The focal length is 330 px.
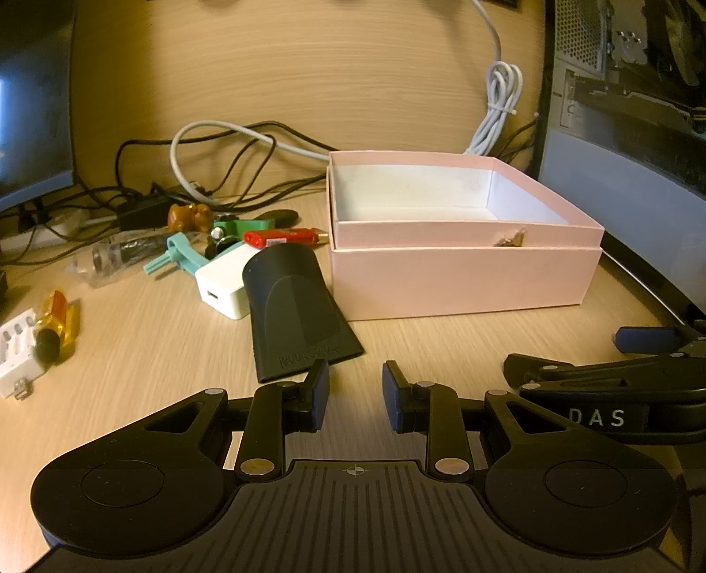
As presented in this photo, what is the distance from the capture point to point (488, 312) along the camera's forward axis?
22.6 centimetres

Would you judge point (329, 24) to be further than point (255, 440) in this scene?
Yes

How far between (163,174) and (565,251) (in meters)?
0.458

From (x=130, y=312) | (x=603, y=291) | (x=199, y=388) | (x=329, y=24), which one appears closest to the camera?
(x=199, y=388)

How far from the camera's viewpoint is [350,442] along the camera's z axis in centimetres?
14.2

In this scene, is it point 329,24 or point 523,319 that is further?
point 329,24

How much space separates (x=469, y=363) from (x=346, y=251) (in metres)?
0.097

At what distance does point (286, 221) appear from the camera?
1.069 feet

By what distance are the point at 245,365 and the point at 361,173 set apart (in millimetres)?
253

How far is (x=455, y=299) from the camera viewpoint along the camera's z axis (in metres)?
0.215

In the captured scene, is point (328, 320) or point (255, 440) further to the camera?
point (328, 320)

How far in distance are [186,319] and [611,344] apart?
12.29 inches

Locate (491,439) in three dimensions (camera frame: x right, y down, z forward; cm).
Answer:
(3.7, 4.1, 7.9)

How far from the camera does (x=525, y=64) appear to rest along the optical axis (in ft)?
1.145

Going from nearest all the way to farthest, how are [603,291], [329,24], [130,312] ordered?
[130,312], [603,291], [329,24]

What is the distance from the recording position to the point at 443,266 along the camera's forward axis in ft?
0.655

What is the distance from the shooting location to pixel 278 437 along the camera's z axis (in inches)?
2.80

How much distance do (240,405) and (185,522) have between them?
0.051m

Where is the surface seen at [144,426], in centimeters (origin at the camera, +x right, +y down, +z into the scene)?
(-5.4, 3.5, 6.7)

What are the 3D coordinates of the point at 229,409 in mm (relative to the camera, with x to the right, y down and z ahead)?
(-38, 35, 88)

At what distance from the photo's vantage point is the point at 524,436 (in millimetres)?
66

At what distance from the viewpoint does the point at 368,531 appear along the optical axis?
0.144ft

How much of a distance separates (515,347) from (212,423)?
18.4 cm
